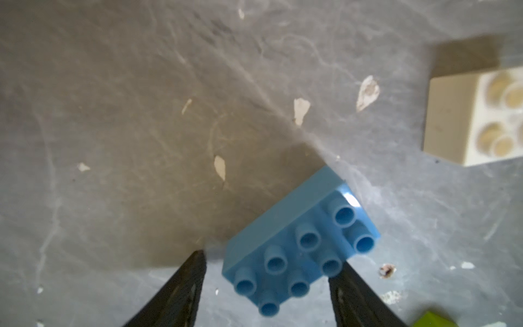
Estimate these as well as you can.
[request] Measure longest side of the blue brick at x=295, y=245. Tell me briefly.
[reply] At its longest, the blue brick at x=295, y=245 measures roughly 60 mm.
[request] Tell me how far into the scene the blue brick at x=295, y=245 sits, measured from the camera. Tell me briefly.
[reply] Measured from the camera, the blue brick at x=295, y=245 is 75 mm away.
